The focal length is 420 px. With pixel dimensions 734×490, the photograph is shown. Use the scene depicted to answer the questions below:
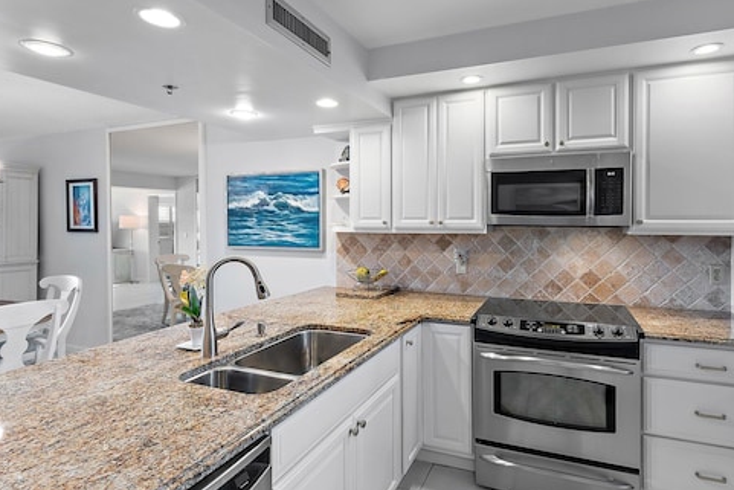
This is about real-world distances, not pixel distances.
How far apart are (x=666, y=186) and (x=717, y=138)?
0.34 m

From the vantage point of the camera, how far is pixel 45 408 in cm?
137

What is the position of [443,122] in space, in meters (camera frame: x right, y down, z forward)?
(0.51, -0.81, 2.68)

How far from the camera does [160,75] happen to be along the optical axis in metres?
2.15

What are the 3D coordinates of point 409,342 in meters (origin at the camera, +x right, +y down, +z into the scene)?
(0.24, 0.52, 2.32)

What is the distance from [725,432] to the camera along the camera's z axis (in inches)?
73.9

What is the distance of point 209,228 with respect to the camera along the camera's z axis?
412cm

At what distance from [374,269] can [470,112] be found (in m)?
1.42

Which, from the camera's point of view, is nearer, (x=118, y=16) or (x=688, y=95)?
(x=118, y=16)

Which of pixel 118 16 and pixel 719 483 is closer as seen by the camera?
pixel 118 16

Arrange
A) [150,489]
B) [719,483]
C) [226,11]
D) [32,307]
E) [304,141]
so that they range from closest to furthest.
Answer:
[150,489] < [226,11] < [719,483] < [32,307] < [304,141]

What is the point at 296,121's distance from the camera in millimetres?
3100

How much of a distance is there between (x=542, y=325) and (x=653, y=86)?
143 centimetres

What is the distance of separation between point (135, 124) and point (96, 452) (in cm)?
438

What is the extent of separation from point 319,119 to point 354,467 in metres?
2.18

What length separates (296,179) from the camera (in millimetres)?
3640

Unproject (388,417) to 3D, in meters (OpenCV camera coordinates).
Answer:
(0.11, 0.81, 2.08)

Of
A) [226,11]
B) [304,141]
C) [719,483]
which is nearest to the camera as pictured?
[226,11]

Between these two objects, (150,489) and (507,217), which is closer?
(150,489)

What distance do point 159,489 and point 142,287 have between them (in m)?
9.37

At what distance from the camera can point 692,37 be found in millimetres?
1752

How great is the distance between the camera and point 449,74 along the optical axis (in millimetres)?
2340

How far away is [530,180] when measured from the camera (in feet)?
7.90
